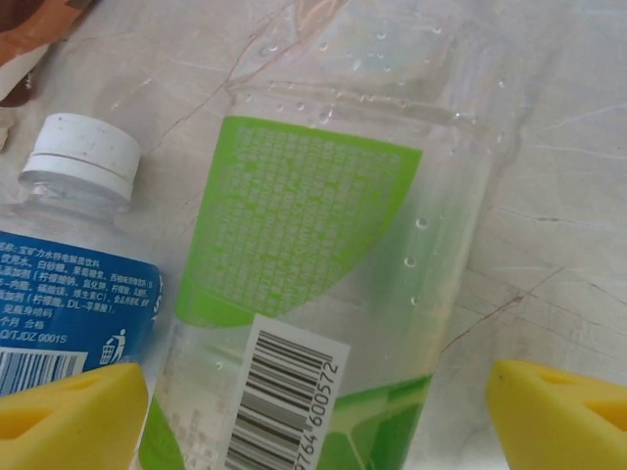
* **offset from gripper axis to the green label located at (299,201):** 0.3 cm to the left, 4.9 cm up.
